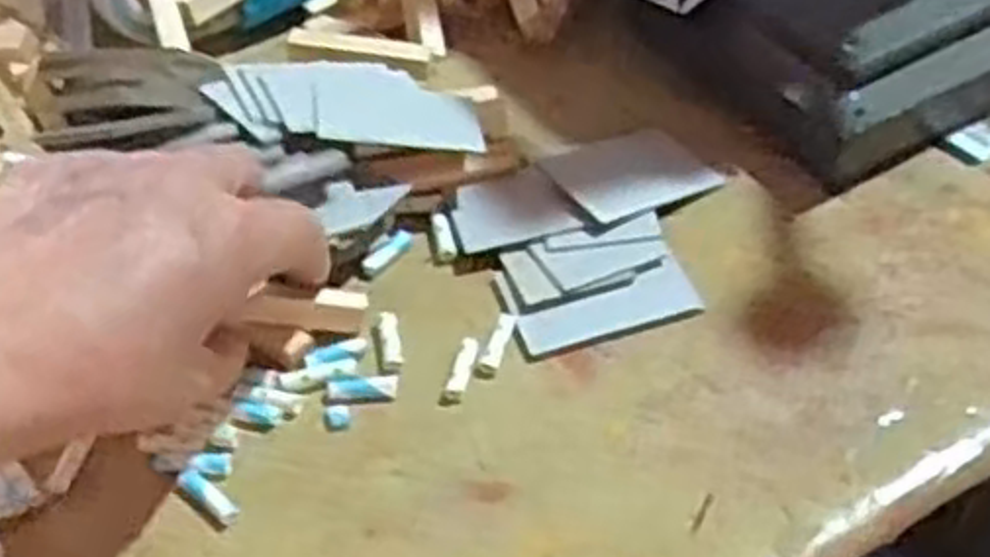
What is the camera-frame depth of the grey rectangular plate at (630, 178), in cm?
45.8
